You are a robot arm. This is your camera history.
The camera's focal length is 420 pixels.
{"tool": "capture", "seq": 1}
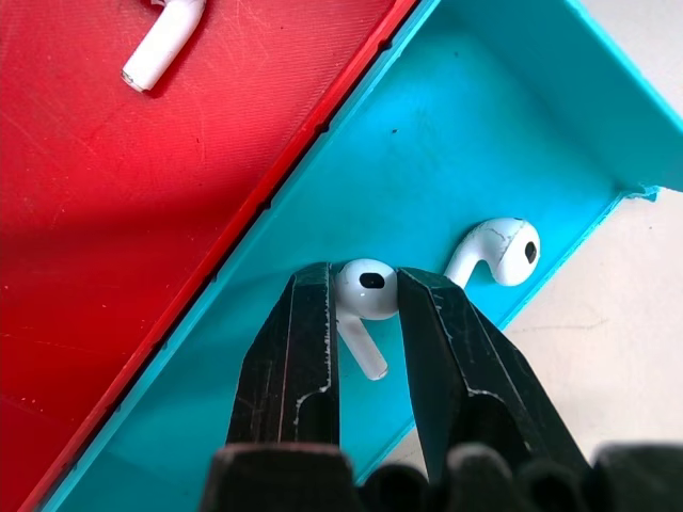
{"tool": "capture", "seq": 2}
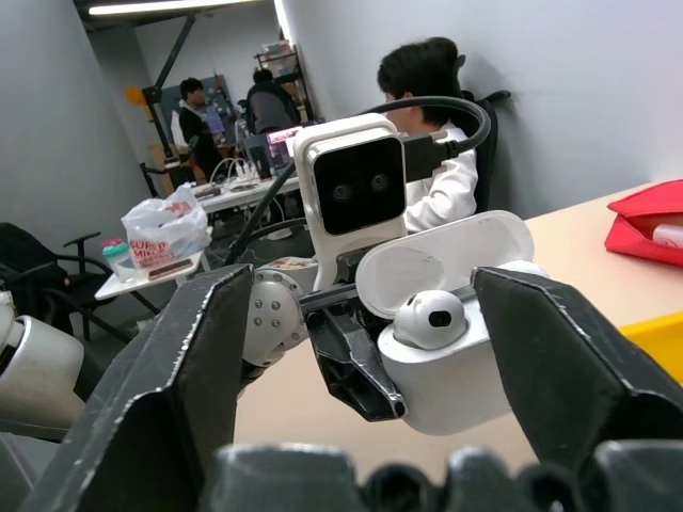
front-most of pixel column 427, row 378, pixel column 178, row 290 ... pixel column 178, row 290
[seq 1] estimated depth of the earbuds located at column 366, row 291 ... 98 mm
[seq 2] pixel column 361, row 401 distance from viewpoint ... 126 mm
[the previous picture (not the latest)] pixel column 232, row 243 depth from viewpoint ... 88 mm
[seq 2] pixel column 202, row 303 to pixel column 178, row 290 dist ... 8 mm
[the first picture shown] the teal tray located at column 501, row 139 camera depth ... 121 mm
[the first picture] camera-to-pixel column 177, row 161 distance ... 103 mm
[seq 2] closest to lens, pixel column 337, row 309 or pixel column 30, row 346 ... pixel column 337, row 309
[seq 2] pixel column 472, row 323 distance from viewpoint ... 123 mm
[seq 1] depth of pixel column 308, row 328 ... 71 mm
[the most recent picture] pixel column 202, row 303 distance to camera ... 71 mm
